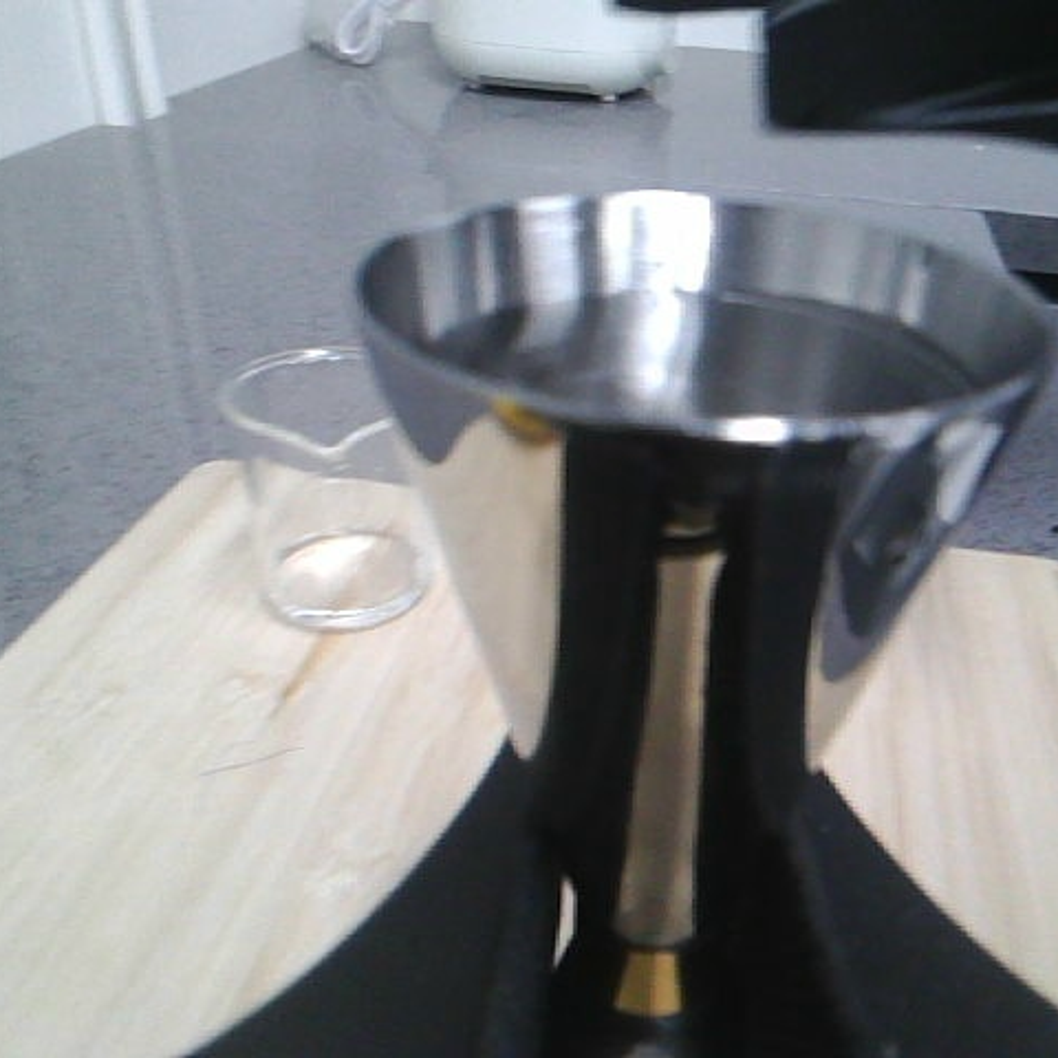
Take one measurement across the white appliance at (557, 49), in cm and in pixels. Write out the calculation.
Real span ~ 20.4 cm
Edges: (437, 49), (671, 49)
Apparent span = 671 - 437 = 234 px
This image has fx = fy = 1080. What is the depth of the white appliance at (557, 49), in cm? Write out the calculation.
Depth = focal length * real span / apparent span = 1080 * 20.4 / 234 = 94.2 cm
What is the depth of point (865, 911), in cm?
7.6
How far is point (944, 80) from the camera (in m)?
0.199
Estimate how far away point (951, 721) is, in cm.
27.1
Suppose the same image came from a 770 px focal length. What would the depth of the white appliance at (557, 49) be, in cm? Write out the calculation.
Depth = focal length * real span / apparent span = 770 * 20.4 / 234 = 67.1 cm
